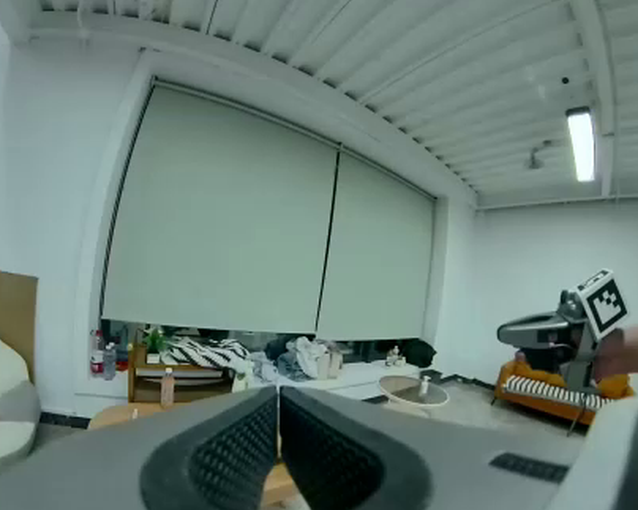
Input: Next, the distance between the spot at pixel (149, 177) and the spot at pixel (446, 386). Report lengths in meters.
Output: 4.31
Input: Range to the spot at pixel (341, 108), in meters?
Output: 2.02
Input: The spot at pixel (458, 332) nearer to the lens than the spot at pixel (461, 103)? (Y/N)
Output: N
